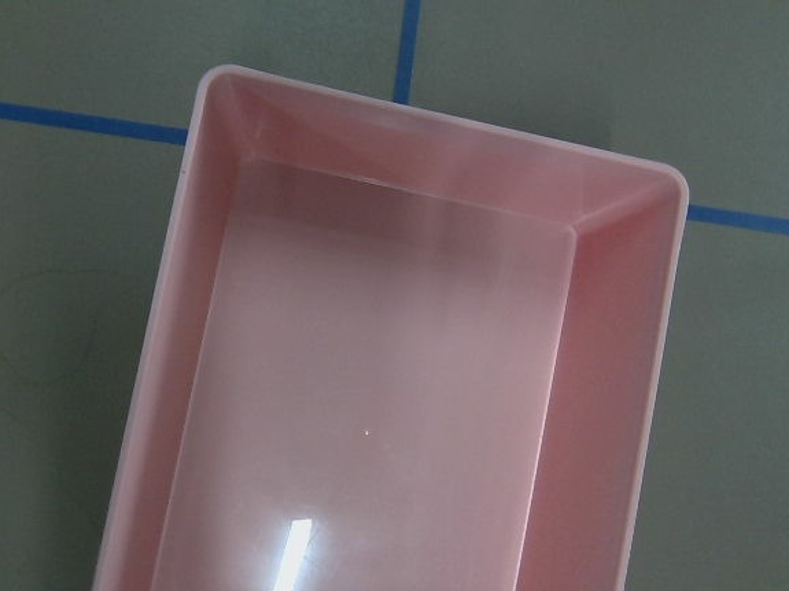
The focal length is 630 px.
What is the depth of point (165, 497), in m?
0.374
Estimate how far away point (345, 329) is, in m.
0.399
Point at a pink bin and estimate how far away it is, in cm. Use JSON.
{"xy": [387, 435], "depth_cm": 39.9}
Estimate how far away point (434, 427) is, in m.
0.402
